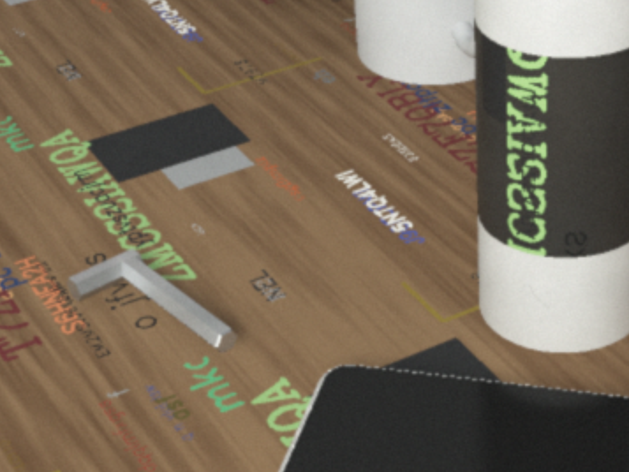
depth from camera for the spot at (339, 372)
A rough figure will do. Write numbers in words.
Fifty-five centimetres.
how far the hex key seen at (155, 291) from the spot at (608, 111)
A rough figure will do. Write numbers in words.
Eighteen centimetres.
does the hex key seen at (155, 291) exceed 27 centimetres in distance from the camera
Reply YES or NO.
YES.
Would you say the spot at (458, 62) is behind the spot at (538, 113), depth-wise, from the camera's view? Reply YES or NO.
YES.
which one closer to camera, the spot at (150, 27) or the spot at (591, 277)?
The spot at (591, 277).
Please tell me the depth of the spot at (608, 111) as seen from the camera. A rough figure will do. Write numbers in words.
Fifty-one centimetres.
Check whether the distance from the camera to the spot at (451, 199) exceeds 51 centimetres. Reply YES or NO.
YES.
